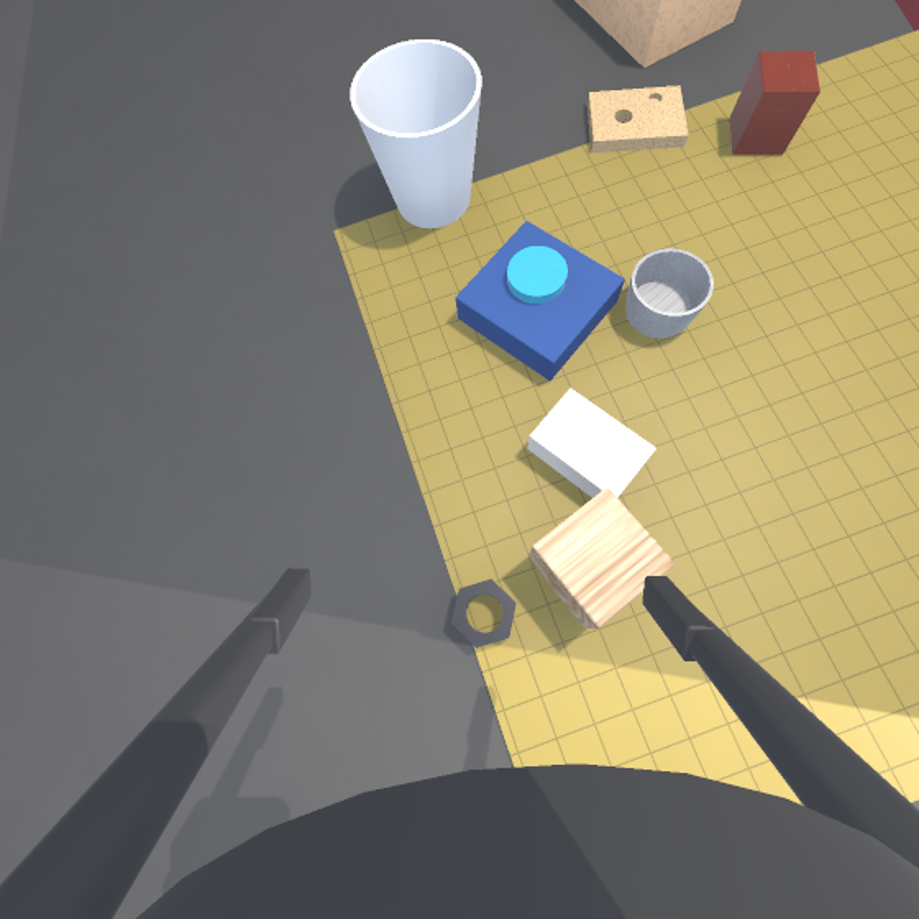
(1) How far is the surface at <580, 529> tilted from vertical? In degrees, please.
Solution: 90
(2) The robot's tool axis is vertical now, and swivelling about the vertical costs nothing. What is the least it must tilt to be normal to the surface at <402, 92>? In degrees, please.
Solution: 82
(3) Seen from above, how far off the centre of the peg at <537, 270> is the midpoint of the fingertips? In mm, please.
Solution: 203
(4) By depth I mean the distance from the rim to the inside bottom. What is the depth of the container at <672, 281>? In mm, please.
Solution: 27
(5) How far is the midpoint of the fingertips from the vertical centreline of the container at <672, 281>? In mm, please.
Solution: 222
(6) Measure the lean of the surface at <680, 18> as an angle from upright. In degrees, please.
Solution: 0
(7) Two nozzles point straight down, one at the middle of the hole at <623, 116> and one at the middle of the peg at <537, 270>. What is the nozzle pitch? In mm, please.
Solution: 166
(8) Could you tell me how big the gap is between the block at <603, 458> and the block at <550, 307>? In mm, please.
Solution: 19
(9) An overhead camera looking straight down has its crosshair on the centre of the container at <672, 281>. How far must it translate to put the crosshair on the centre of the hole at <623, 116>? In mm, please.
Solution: 161
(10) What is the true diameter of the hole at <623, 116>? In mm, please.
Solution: 13
